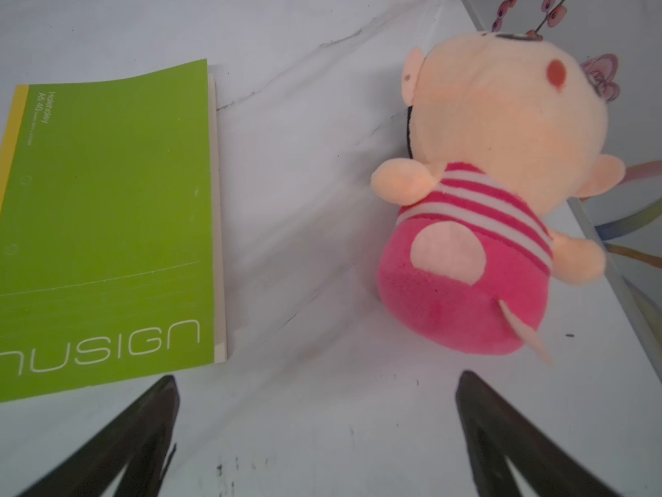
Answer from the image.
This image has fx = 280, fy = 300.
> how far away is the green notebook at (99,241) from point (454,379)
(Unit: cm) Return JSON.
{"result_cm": 24.4}
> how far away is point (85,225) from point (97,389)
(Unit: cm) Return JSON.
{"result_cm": 9.7}
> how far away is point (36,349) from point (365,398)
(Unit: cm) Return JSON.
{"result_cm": 19.2}
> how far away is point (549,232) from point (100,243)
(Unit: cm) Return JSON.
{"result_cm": 27.3}
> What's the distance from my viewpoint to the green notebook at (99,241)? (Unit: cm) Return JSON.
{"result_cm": 17.4}
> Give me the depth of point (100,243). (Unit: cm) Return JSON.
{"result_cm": 17.3}
